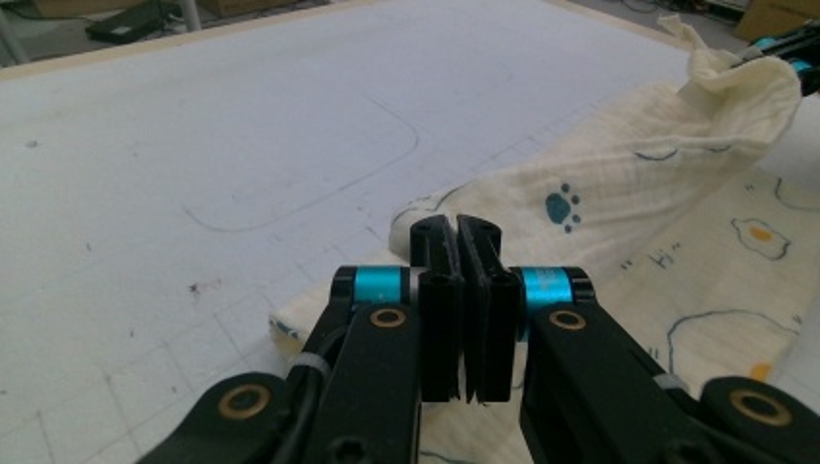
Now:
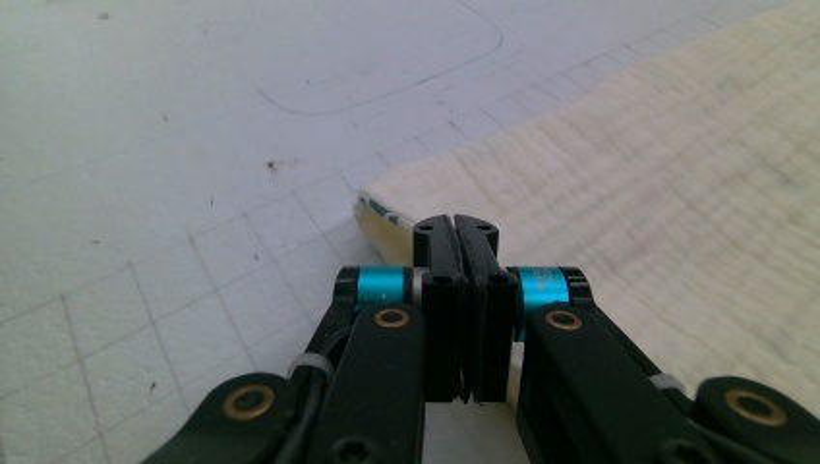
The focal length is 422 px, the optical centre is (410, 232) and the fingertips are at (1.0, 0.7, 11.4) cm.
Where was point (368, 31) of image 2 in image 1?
[293, 141]
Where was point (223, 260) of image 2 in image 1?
[140, 396]
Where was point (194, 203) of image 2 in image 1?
[113, 337]
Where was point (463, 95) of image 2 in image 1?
[381, 199]
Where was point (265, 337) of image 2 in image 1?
out of view
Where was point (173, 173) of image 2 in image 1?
[93, 305]
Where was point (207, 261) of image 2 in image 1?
[123, 400]
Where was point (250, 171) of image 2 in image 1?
[172, 296]
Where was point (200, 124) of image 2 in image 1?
[124, 251]
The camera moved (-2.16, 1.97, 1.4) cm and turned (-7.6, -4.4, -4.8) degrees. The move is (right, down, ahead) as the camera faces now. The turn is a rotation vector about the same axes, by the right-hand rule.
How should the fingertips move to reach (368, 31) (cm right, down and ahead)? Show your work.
Same point in image 1: (293, 141)
Lens distortion: small
With the camera's turn undone = (293, 141) rotated by (7.6, 4.4, 4.8) degrees = (334, 74)
Disparity in y = 74 - 31 = 43 px
Pixels from centre = 74 - 232 = -158 px
Depth = (focal length * move down - pixels from centre * move ahead) / disparity = (422 * 1.97 - (-158) * 1.4) / 43 = (831.34 - (-221.2)) / 43 = 1052.54 / 43 = 24.5 cm
Right of the camera = (x - centre x) * depth / focal length = (368 - 410) * 24.5 / 422 = -2.4 cm
Down from the camera = (y - centre y) * depth / focal length = (31 - 232) * 24.5 / 422 = -11.7 cm
Offset = (right, down, depth) - fingertips = (-2.4, -11.7, 24.5) - (1.0, 0.7, 11.4) = (-3.4, -12.4, 13.1) cm
Between the fingers? no
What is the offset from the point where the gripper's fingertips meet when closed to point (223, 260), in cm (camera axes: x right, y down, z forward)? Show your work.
Same point in image 1: (140, 396)
Lens distortion: small
With the camera's turn undone = (140, 396) rotated by (7.6, 4.4, 4.8) degrees = (183, 309)
Disparity in y = 309 - 260 = 49 px
Pixels from centre = 309 - 232 = 77 px
Depth = (focal length * move down - pixels from centre * move ahead) / disparity = (422 * 1.97 - 77 * 1.4) / 49 = (831.34 - 107.8) / 49 = 723.54 / 49 = 14.8 cm
Right of the camera = (x - centre x) * depth / focal length = (223 - 410) * 14.8 / 422 = -6.6 cm
Down from the camera = (y - centre y) * depth / focal length = (260 - 232) * 14.8 / 422 = 1.0 cm
Offset = (right, down, depth) - fingertips = (-6.6, 1.0, 14.8) - (1.0, 0.7, 11.4) = (-7.6, 0.3, 3.4) cm
Between the fingers? no
